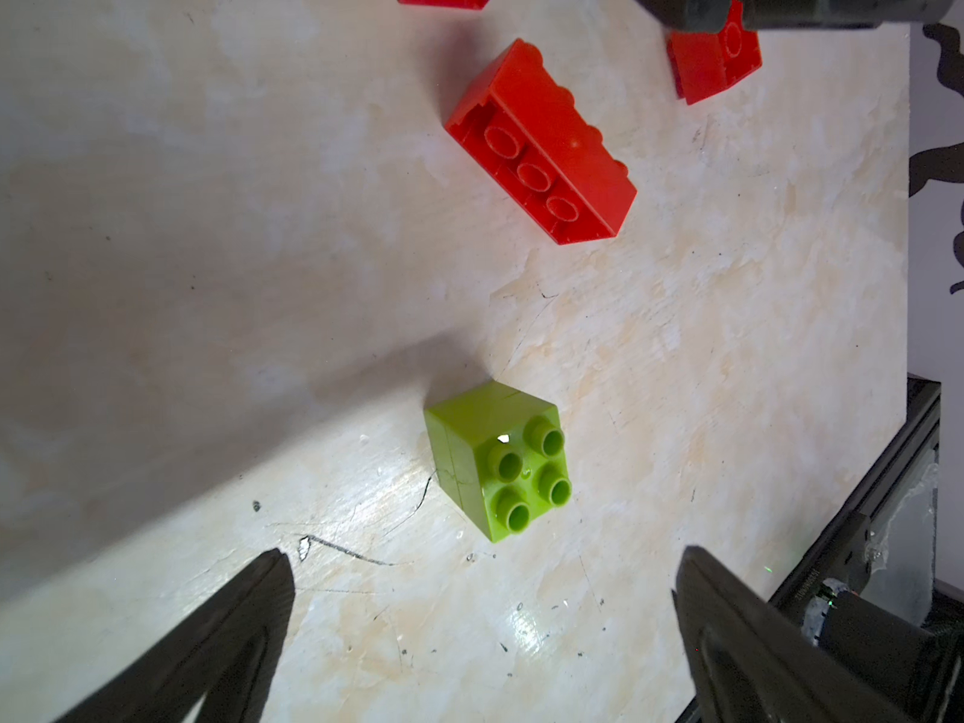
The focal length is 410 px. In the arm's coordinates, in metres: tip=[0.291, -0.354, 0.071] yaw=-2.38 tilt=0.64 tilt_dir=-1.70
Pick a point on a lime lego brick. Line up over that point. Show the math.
Lime lego brick: pixel (494, 430)
Spot straight below the gripper: (396, 483)
Offset right in the image ≈ 0.019 m
Offset up in the image ≈ 0.025 m
Image right, in the arm's axes = (cos(yaw), sin(yaw)) = (cos(-2.38), sin(-2.38)) = (-0.724, -0.690)
Image up, in the arm's axes = (-sin(yaw), cos(yaw)) = (0.690, -0.724)
Move = offset right × image right + offset up × image up = 0.019 × (-0.724, -0.690) + 0.025 × (0.690, -0.724) = (0.003, -0.031) m
Goal = tip + move = (0.291, -0.354) + (0.003, -0.031) = (0.294, -0.385) m
Length of the move = √(0.003² + (-0.031)²) = 0.031 m
Lined up to begin with (within 0.02 m)? 0.031 ≥ 0.02, so no
